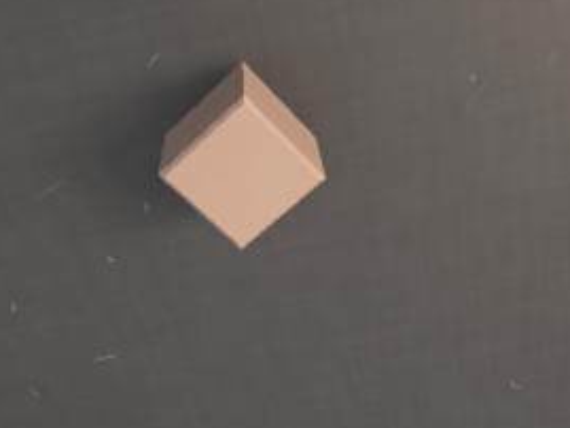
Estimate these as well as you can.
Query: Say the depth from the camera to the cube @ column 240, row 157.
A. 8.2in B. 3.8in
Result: A
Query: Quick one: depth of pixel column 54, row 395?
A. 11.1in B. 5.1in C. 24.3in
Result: A
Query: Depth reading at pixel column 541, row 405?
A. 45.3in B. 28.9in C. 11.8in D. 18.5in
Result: C
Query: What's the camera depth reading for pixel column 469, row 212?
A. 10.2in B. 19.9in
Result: A
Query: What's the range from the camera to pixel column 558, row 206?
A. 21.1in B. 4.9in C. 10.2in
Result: C
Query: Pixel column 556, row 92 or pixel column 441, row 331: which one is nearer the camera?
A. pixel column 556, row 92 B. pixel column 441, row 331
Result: A
